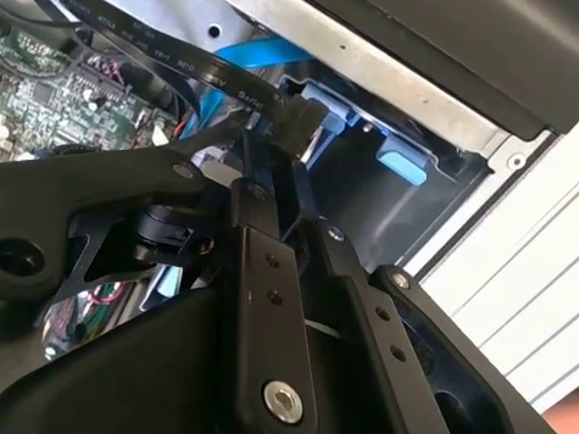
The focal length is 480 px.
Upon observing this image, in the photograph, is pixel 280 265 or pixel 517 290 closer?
pixel 280 265

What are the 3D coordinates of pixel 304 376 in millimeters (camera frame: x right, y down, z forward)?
(2, 24, 74)

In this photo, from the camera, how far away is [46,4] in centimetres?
27.2

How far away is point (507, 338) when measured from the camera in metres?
0.393

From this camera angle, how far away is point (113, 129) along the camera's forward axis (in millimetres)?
302

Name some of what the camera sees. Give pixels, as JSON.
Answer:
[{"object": "flat black cable", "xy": [143, 34]}]

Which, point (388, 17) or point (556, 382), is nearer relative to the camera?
point (388, 17)

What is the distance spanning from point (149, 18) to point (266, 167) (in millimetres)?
103

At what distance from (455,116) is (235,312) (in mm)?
93

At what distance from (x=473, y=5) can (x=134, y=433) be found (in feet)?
0.406

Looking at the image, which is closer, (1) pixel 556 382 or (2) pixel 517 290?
(2) pixel 517 290

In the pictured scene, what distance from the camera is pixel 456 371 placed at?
10.2cm

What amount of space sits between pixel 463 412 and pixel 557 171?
0.270m

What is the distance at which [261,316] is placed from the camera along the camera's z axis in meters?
0.080

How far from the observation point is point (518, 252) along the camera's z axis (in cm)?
35.4

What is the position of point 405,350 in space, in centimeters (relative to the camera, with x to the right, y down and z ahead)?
(2.1, 2.4, 9.0)

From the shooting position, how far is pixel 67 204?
8.2cm

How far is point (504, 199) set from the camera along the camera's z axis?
0.333 metres
